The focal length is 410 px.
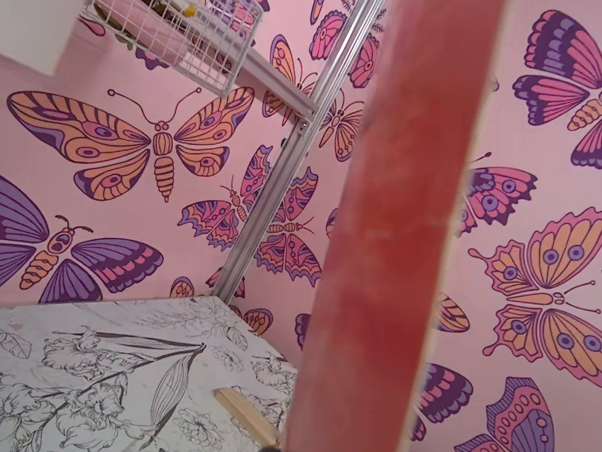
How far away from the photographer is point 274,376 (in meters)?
0.680

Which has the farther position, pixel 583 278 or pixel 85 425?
pixel 583 278

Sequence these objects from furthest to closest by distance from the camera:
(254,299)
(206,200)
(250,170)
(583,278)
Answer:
(254,299)
(250,170)
(206,200)
(583,278)

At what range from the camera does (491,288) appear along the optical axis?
668 mm

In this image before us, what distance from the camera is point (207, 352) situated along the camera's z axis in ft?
2.082

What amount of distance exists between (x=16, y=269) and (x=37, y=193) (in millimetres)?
98

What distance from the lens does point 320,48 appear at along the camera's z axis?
2.579ft

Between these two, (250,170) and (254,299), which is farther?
(254,299)

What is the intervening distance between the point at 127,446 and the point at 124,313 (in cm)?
24.1

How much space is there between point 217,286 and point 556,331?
61.3 cm

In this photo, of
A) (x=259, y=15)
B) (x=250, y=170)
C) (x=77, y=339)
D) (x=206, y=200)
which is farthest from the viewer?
(x=250, y=170)

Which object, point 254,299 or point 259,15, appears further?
point 254,299

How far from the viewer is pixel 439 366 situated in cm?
68.9

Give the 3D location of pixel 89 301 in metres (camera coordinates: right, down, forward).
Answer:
(-0.327, 0.109, 0.623)

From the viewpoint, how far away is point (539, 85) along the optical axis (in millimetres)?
668

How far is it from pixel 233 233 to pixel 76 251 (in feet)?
1.097

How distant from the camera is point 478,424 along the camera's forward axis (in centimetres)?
65.4

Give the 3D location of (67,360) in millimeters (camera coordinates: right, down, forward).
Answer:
(-268, 144, 459)

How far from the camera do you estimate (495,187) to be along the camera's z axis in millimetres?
681

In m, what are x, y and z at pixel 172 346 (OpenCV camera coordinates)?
(-0.191, 0.166, 0.597)

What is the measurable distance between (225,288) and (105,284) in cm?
28.3

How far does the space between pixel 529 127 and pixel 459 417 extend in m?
0.446

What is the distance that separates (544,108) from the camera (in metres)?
0.662
